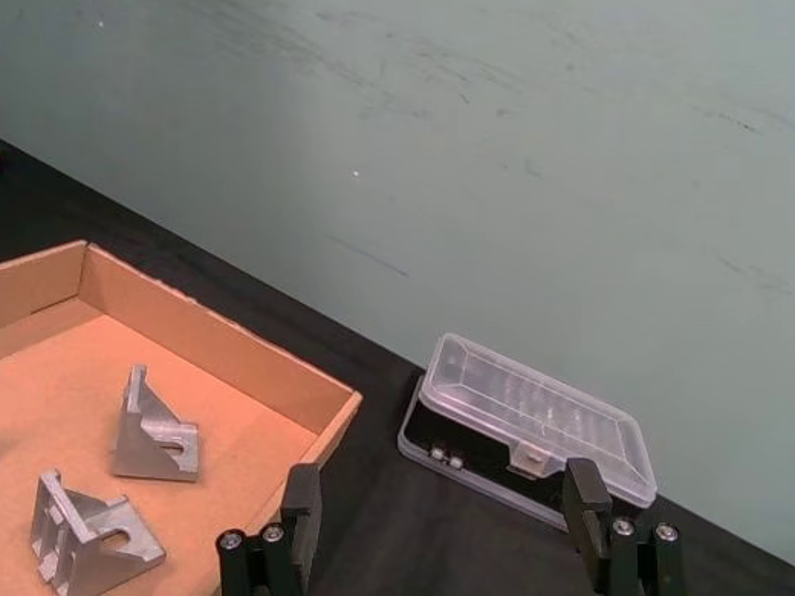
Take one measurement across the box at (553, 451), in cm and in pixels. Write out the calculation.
True span ≈ 15.8 cm
Edges: (416, 388), (653, 498)
Span in pixels = √((653 − 416)² + (498 − 388)²) = 261 px
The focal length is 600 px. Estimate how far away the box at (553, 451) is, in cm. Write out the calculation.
Depth = focal length × true span / span in pixels = 600 × 15.8 / 261 = 36.3 cm
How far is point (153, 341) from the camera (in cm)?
37.7
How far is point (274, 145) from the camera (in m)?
0.756
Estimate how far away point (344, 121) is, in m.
0.719
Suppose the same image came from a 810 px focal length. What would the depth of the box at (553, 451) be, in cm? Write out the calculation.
Depth = focal length × true span / span in pixels = 810 × 15.8 / 261 = 49.0 cm
